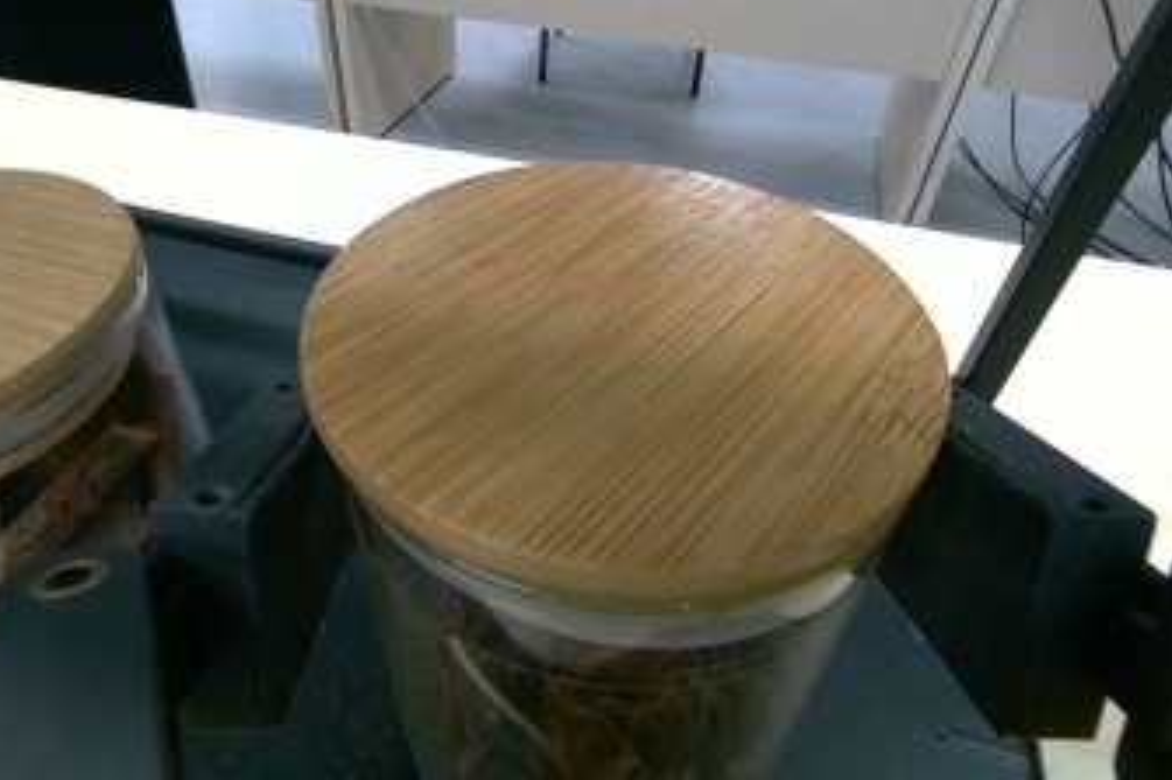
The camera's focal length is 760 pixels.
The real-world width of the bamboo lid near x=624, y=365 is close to 54 millimetres.
